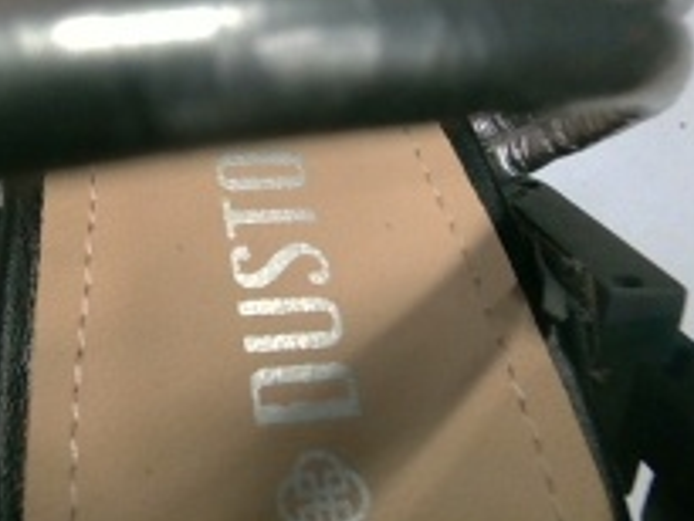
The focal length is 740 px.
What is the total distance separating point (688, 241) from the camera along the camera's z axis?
14.7 cm

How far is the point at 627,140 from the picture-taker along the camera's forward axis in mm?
151

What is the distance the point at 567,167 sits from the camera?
0.474 feet

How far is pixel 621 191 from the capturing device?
0.147 m
